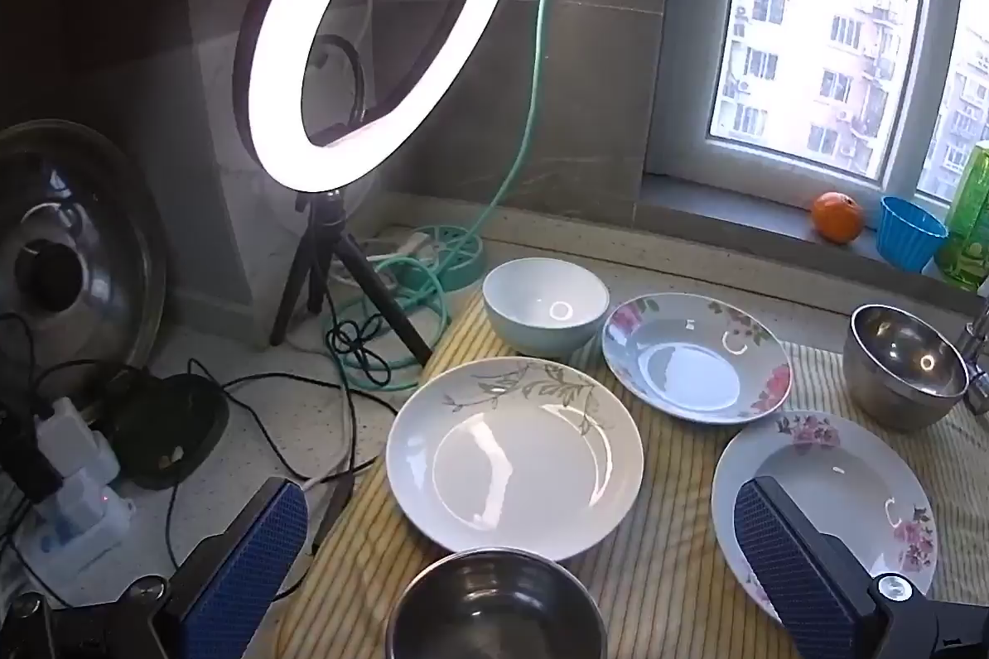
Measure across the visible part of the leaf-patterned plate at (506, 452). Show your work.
Real size ≈ 18.1 cm
Edge pixels: (387, 445), (642, 468)
Size in the image = √((642 − 387)² + (468 − 445)²) = 256 px
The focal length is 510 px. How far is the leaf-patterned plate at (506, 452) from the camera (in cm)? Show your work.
Depth = focal length × real size ÷ size in the image = 510 × 18.1 ÷ 256 = 36.1 cm
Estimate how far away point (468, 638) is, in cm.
24.7
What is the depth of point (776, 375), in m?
0.416
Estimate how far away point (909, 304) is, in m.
0.561
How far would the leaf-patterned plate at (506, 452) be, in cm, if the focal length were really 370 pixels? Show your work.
Depth = focal length × real size ÷ size in the image = 370 × 18.1 ÷ 256 = 26.2 cm
